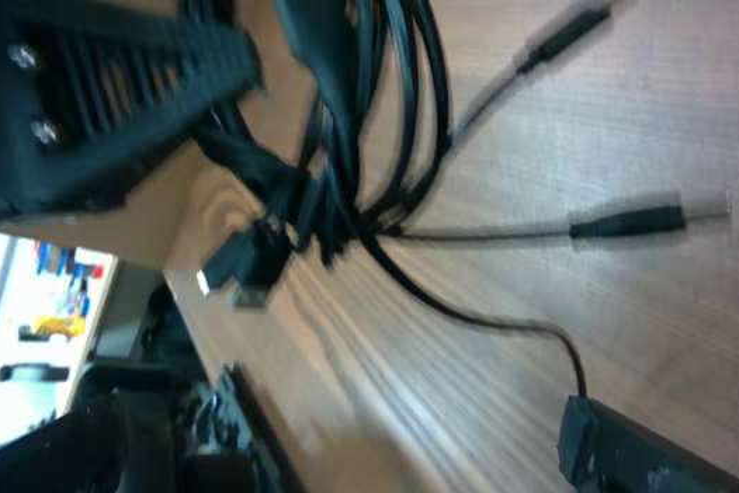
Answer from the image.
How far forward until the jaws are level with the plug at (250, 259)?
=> 4.9 centimetres from the fingertips.
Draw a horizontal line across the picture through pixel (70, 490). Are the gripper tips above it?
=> Yes.
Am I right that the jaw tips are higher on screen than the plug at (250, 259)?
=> No.
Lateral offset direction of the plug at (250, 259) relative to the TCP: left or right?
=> I'm going with left.
